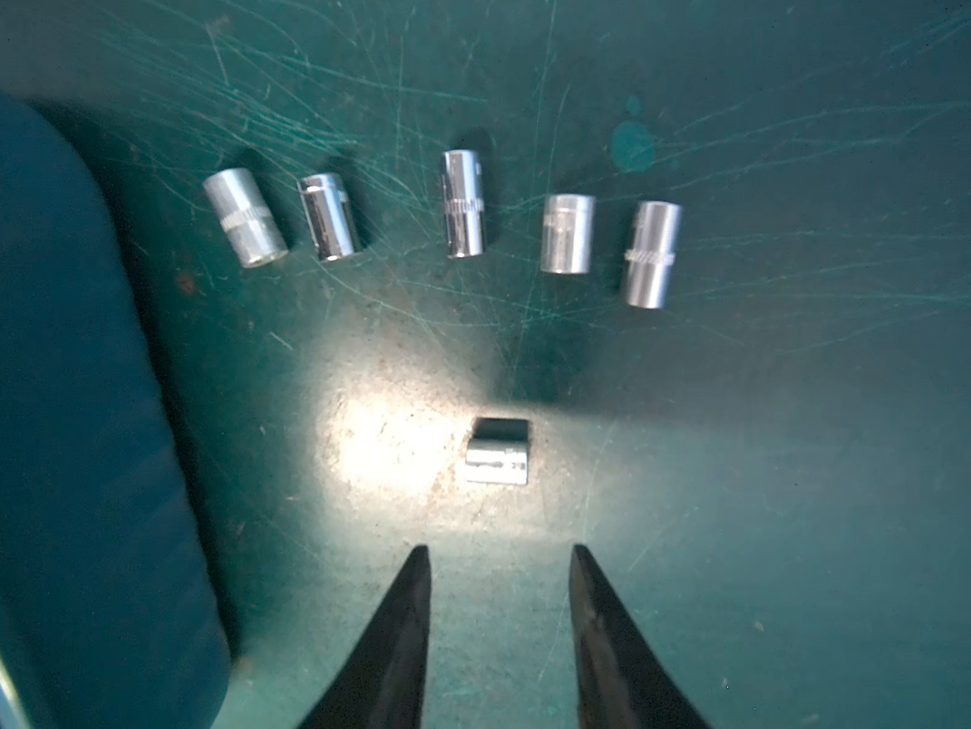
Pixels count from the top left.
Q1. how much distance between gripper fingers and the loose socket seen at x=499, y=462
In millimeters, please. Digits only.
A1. 36

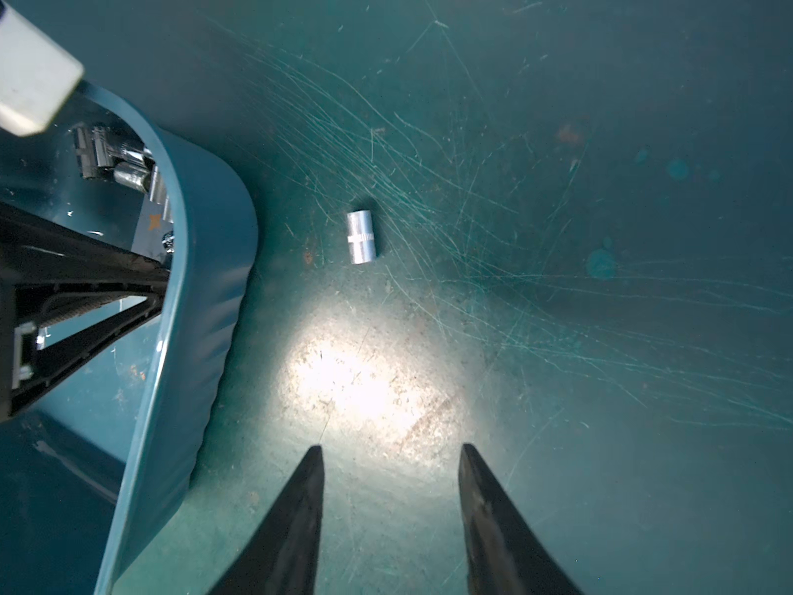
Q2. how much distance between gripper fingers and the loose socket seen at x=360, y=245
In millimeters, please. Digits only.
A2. 94

